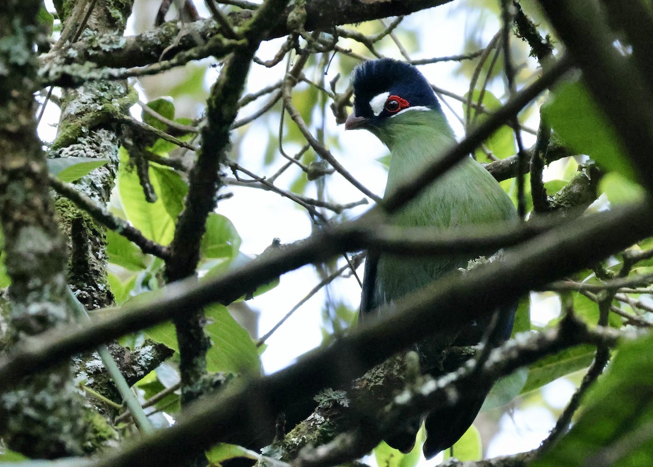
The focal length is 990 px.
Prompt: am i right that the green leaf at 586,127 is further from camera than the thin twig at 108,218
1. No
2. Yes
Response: 1

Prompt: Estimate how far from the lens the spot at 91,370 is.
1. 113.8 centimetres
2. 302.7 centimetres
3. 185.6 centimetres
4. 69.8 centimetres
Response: 1

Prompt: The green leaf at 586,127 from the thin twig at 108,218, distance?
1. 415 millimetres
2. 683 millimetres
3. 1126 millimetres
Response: 1

